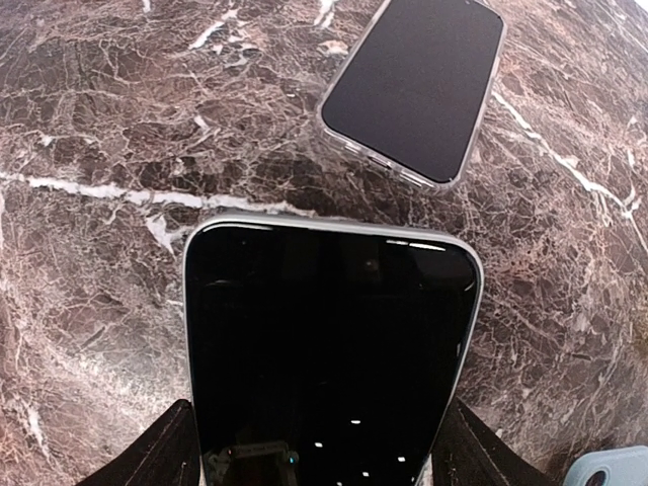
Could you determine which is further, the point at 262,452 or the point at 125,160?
the point at 125,160

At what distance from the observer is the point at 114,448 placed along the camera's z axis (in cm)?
12.1

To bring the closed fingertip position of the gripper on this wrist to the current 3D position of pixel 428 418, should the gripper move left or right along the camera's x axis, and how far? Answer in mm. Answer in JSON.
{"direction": "right", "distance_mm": 34}

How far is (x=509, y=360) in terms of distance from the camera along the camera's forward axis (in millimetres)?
141

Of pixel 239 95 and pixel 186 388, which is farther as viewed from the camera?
pixel 239 95

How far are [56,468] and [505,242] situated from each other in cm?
25.3

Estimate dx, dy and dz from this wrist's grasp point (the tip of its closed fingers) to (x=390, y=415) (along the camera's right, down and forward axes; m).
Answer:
(0.022, 0.000, 0.001)

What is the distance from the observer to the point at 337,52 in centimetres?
16.8

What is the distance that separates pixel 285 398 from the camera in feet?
0.311

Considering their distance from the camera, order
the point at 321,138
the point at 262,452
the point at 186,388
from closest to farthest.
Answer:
the point at 262,452
the point at 186,388
the point at 321,138

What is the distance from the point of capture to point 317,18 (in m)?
0.172

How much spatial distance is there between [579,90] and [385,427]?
251 millimetres

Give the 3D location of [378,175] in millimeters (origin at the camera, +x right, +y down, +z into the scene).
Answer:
(29, -31, 154)

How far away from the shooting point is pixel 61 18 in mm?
166

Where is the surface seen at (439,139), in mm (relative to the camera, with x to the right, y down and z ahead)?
(58, -49, 150)

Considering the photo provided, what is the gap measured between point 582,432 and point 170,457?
20.5cm

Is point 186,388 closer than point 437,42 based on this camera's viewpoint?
Yes

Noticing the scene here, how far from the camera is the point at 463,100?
0.510 feet

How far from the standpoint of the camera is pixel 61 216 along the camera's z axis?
0.460ft

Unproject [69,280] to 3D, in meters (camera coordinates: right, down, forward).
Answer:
(-0.115, 0.017, 0.135)

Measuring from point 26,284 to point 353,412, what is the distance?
163mm

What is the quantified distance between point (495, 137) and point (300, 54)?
0.114 metres

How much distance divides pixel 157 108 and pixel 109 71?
0.159ft

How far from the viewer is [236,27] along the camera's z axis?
0.549 feet

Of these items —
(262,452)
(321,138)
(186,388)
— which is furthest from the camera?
(321,138)

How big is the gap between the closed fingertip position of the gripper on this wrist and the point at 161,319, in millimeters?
80

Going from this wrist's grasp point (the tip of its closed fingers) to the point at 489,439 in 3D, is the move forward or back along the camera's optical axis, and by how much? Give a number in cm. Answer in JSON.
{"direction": "back", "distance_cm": 2.7}
